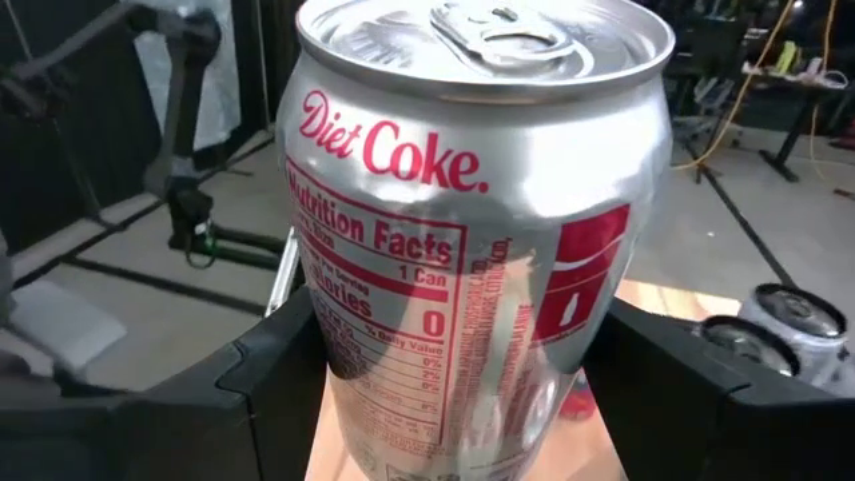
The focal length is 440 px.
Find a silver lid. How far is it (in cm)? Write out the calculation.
Pixel: (524, 46)
Endpoints: (307, 50), (671, 50)
Size in the image = 671 - 307 = 364 px
Real size ≈ 4.7 cm
Depth = focal length * real size / size in the image = 440 * 4.7 / 364 = 5.7 cm
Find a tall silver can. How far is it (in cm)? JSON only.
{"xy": [473, 131], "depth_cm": 5.0}
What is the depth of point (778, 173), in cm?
353.8
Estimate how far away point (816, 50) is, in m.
3.074
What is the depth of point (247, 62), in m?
3.182
